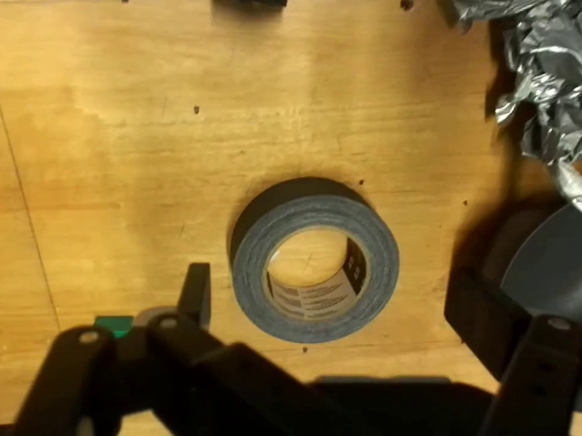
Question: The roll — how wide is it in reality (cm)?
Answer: 12.3 cm

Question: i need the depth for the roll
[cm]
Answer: 35.6 cm

